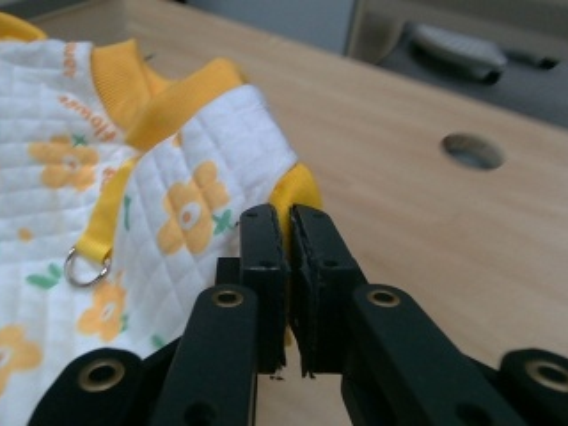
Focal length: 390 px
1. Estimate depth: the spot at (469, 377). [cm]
It's about 5.3 centimeters away.
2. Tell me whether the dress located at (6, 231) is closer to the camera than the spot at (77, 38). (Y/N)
Y
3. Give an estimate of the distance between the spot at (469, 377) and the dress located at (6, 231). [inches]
Around 7.7 inches, point to point.
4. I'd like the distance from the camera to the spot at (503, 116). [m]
0.341 meters from the camera.
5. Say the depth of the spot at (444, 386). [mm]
It's 51 millimeters away.
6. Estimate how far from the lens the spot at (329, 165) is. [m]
Close to 0.282 meters.
